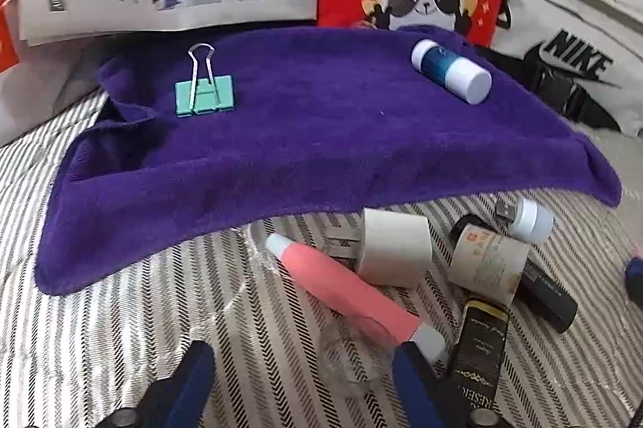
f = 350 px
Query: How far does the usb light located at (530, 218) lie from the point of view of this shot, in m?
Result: Roughly 0.16 meters.
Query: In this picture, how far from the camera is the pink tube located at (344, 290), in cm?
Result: Estimated at 14 centimeters.
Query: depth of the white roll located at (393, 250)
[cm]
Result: It's about 14 centimeters away.
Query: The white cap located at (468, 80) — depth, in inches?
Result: It's about 10 inches away.
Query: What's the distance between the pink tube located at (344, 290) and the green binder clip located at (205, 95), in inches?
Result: Somewhere around 7 inches.
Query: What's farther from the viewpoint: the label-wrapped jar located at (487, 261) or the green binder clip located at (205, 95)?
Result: the green binder clip
